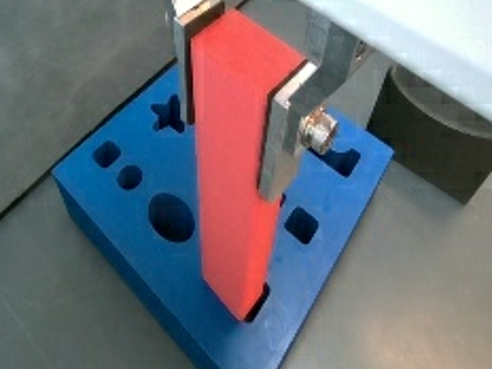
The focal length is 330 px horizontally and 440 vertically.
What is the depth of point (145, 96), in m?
0.35
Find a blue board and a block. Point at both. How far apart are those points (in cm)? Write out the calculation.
Blue board: pixel (134, 177), depth ≈ 31.7 cm
Block: pixel (236, 62), depth ≈ 12.5 cm
Gap in the image plane ≈ 8.6 cm
Depth gap = 31.7 - 12.5 = 19.2 cm
Total distance = √(gap in the image plane² + depth gap²) = √(8.6² + 19.2²) = 21.0 cm
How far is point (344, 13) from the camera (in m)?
0.08
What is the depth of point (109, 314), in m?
0.29
